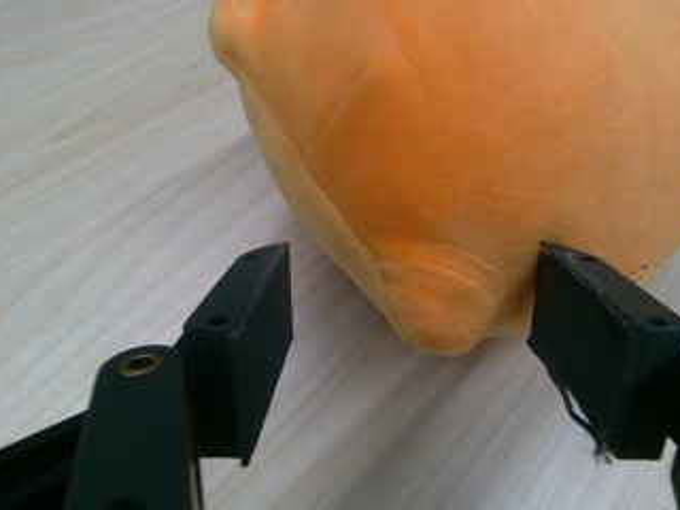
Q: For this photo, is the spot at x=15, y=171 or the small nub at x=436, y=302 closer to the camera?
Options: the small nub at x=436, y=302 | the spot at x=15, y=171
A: the small nub at x=436, y=302
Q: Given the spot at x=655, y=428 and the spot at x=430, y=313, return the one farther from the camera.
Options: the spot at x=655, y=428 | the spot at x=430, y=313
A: the spot at x=430, y=313
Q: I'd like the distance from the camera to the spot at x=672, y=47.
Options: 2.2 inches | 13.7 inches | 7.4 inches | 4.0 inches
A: 4.0 inches
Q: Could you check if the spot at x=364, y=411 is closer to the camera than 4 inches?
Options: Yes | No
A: No
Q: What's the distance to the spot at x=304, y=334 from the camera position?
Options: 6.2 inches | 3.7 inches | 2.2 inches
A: 6.2 inches
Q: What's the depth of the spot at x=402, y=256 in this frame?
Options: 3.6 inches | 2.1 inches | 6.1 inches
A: 3.6 inches
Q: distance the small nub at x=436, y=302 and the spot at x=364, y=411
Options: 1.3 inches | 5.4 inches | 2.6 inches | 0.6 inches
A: 2.6 inches
